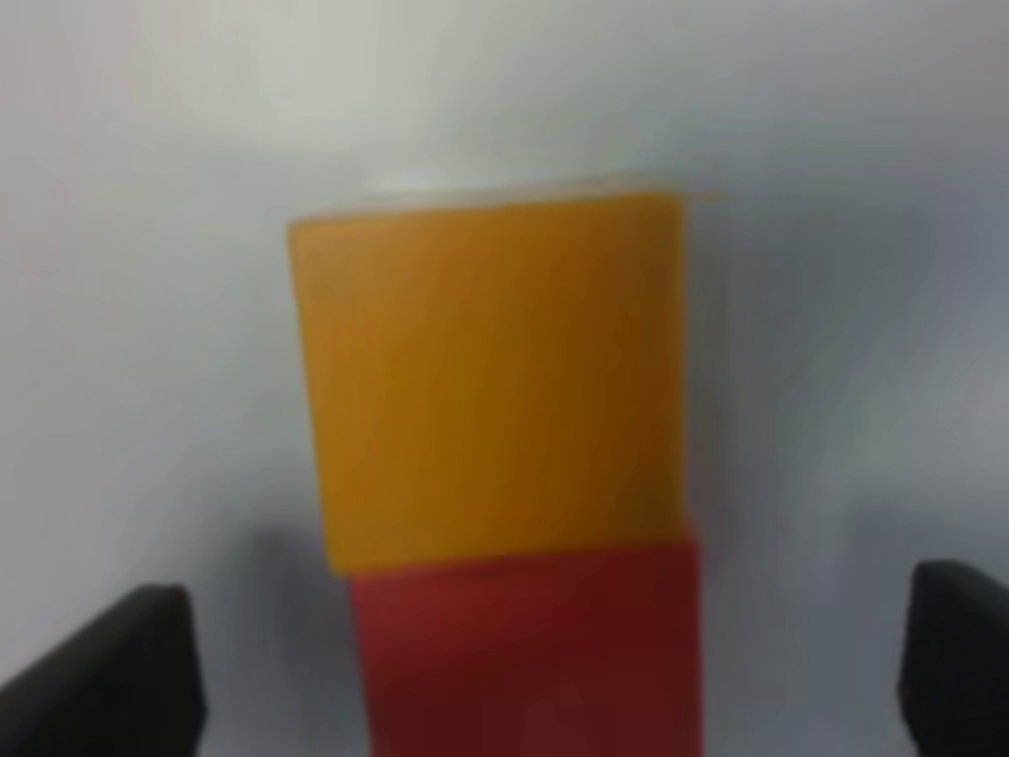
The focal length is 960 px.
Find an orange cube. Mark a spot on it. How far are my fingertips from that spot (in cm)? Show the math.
Where the fingertips would meet: pixel (527, 619), depth ~ 12.0 cm
Orange cube: pixel (497, 379), depth ~ 10.5 cm
Forward = object depth - fingertip depth = 10.5 - 12.0 = -1.5 cm
Right of the fingertips ~ -0.4 cm
Down from the fingertips ~ -3.0 cm
Distance = sqrt(forward**2 + right**2 + down**2) = sqrt((-1.5)**2 + (-0.4)**2 + (-3.0)**2) = 3.4 cm
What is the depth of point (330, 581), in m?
0.150
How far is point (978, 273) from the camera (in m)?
0.142
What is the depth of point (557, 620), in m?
0.115
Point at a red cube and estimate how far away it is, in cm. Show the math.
Position in the image: (530, 647)
Edge pixels: (359, 654), (698, 648)
Size in pixels = sqrt((698 - 359)**2 + (654 - 648)**2) = 339 px
True size ~ 4.1 cm
Distance from the camera = focal length * true size / size in pixels = 960 * 4.1 / 339 = 11.6 cm
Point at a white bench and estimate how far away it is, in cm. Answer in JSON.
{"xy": [142, 238], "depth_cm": 13.5}
